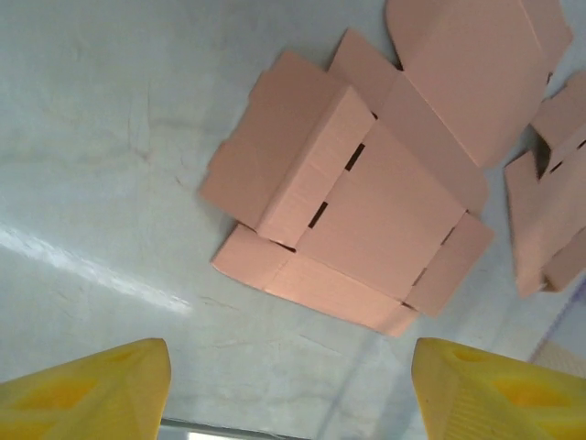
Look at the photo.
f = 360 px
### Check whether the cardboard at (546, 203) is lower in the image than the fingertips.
No.

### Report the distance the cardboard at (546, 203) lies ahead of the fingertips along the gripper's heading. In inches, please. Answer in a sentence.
The cardboard at (546, 203) lies ahead of the gripper tips, along the gripper axis, by 12.2 in.

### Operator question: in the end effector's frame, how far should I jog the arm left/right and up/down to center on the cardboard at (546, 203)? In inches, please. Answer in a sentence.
To line the gripper up with the cardboard at (546, 203) in its own frame, it should move 11.7 in to the right and 3.5 in down.

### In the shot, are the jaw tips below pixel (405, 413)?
No.

